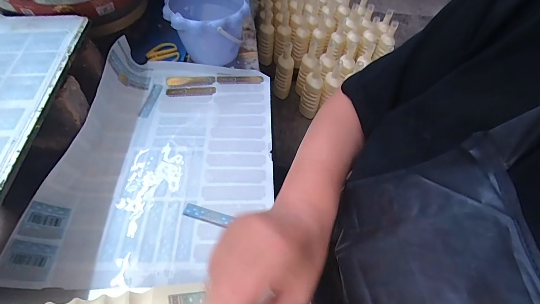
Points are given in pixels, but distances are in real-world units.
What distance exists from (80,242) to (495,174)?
0.456m

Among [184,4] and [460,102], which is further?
[184,4]

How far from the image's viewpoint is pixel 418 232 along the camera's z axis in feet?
0.696

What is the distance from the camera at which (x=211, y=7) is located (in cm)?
59.1

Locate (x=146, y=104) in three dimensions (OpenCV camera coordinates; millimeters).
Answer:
(-227, -88, 522)

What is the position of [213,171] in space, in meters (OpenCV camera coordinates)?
(-0.089, 0.030, 0.444)

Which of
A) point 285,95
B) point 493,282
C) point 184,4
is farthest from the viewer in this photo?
point 285,95

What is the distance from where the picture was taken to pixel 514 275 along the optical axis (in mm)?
169

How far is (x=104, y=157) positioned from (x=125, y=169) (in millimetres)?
43

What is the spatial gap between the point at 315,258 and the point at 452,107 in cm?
15.7

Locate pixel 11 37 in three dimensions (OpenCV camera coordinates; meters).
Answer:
(-0.369, -0.164, 0.407)

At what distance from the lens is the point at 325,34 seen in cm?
136.8

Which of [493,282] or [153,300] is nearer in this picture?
[493,282]

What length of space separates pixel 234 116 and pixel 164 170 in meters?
0.157

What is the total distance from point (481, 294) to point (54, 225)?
465 millimetres

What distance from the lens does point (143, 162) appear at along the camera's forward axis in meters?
0.445

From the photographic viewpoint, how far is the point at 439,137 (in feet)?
0.716

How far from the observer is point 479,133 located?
0.191 m

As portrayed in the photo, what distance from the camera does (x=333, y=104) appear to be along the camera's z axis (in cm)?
36.4

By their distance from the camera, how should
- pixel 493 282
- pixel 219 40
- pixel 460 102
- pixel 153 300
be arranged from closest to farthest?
pixel 493 282
pixel 460 102
pixel 153 300
pixel 219 40

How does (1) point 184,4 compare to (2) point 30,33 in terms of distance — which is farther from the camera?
(1) point 184,4

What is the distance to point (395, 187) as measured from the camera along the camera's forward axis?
242 millimetres

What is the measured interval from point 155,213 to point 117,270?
81 mm
